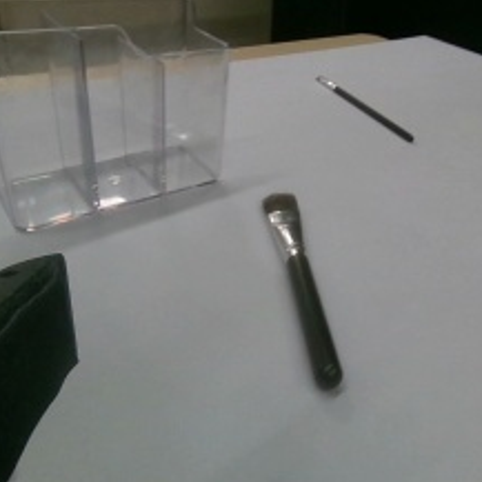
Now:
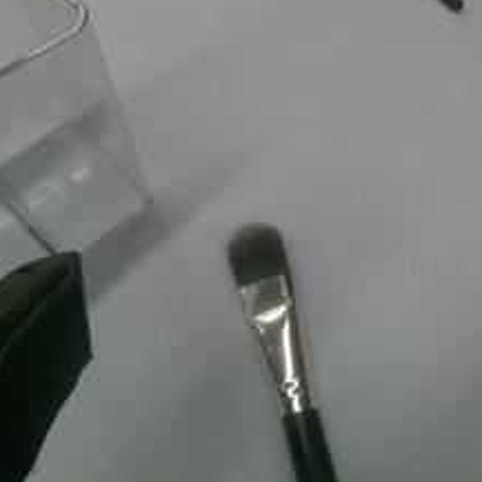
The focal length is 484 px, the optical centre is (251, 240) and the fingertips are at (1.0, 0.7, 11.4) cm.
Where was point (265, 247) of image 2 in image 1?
[285, 200]
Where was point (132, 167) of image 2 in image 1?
[214, 166]
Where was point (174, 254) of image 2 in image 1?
[228, 203]
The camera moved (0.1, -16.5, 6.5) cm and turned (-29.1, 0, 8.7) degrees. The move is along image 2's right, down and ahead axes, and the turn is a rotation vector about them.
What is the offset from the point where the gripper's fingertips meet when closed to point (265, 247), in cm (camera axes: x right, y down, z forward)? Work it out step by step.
In image 1: (285, 200)
Lens distortion: small
Without the rotation = (285, 200) rotated by (29.1, 0, -8.7) degrees = (263, -89)
Disparity in y = -89 − 247 = -336 px
Pixels from centre = -89 − 240 = -329 px
Depth = (focal length × move down − pixels from centre × move ahead) ÷ disparity = (484 × (-16.5) − (-329) × 6.5) ÷ (-336) = (-7986 − (-2138.5)) ÷ (-336) = -5847.5 ÷ (-336) = 17.4 cm
Right of the camera = (x − centre x) × depth ÷ focal length = (265 − 251) × 17.4 ÷ 484 = 0.5 cm
Down from the camera = (y − centre y) × depth ÷ focal length = (247 − 240) × 17.4 ÷ 484 = 0.3 cm
From the fingertips = (right, down, depth) − fingertips = (0.5, 0.3, 17.4) − (1.0, 0.7, 11.4) = (-0.5, -0.4, 6.0) cm
If I closed now, would that point be between the fingertips? no
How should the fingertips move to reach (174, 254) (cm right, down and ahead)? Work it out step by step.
In image 1: (228, 203)
Lens distortion: small
Without the rotation = (228, 203) rotated by (29.1, 0, -8.7) degrees = (196, -74)
Disparity in y = -74 − 254 = -328 px
Pixels from centre = -74 − 240 = -314 px
Depth = (focal length × move down − pixels from centre × move ahead) ÷ disparity = (484 × (-16.5) − (-314) × 6.5) ÷ (-328) = (-7986 − (-2041)) ÷ (-328) = -5945 ÷ (-328) = 18.1 cm
Right of the camera = (x − centre x) × depth ÷ focal length = (174 − 251) × 18.1 ÷ 484 = -2.9 cm
Down from the camera = (y − centre y) × depth ÷ focal length = (254 − 240) × 18.1 ÷ 484 = 0.5 cm
From the fingertips = (right, down, depth) − fingertips = (-2.9, 0.5, 18.1) − (1.0, 0.7, 11.4) = (-3.9, -0.2, 6.7) cm
If I closed now, would that point be between the fingertips? no
